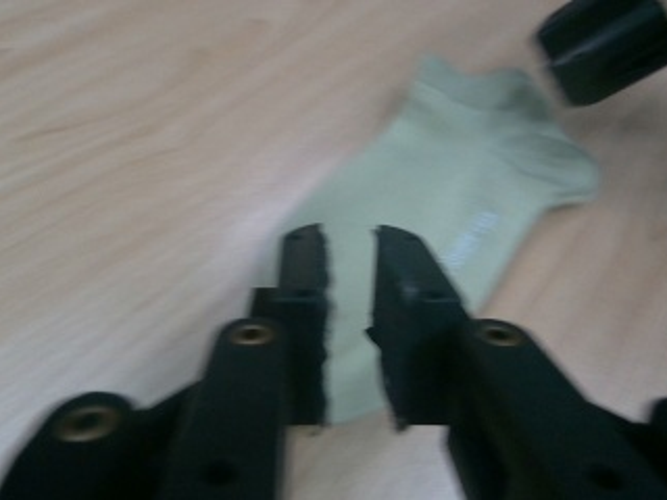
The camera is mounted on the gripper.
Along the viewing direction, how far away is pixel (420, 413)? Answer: It's roughly 8 centimetres from the lens.
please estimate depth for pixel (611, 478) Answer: Roughly 5 centimetres from the viewpoint.
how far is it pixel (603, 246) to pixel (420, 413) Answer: Around 16 centimetres.
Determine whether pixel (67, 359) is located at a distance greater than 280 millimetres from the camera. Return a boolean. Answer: false
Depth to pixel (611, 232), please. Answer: 21 centimetres or so.
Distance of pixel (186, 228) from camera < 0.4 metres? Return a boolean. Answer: true
